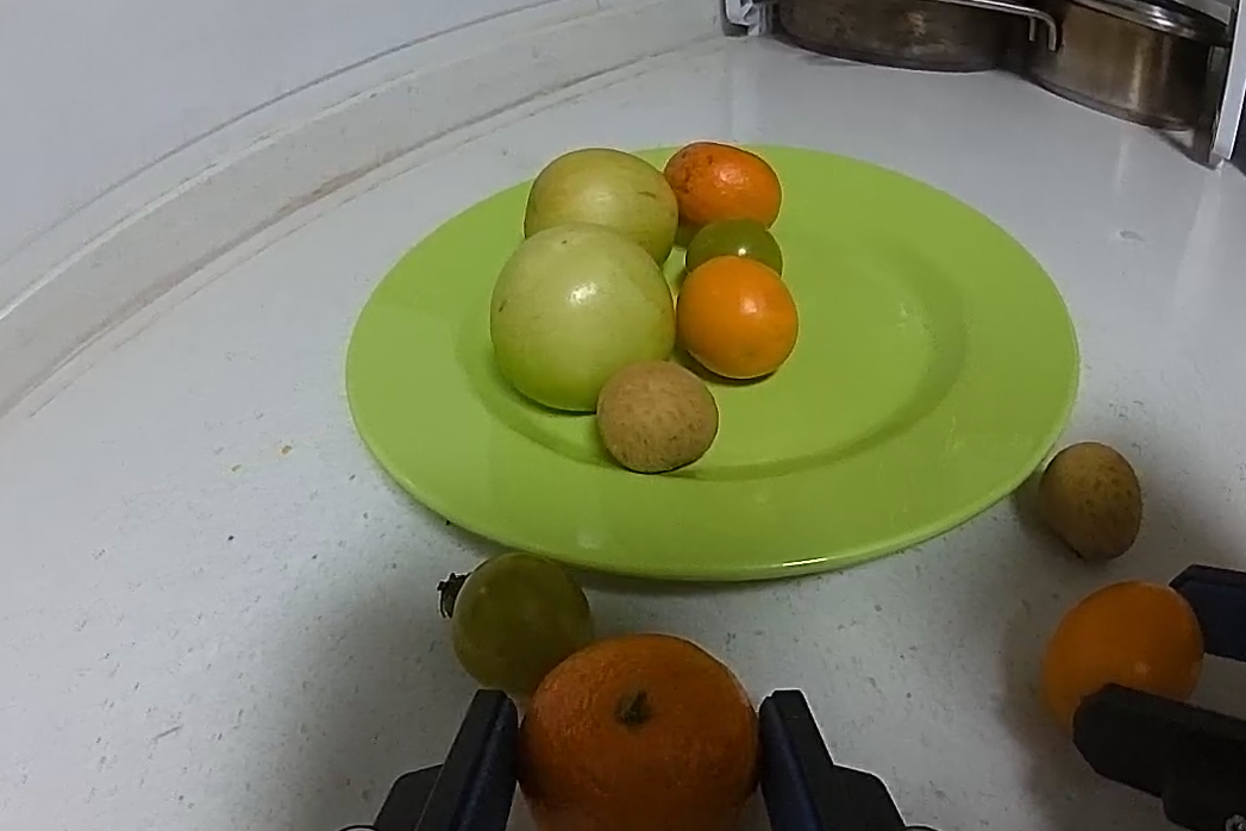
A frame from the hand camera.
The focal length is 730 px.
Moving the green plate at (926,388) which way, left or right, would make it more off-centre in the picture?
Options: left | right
right
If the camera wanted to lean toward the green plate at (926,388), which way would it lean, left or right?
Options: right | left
right
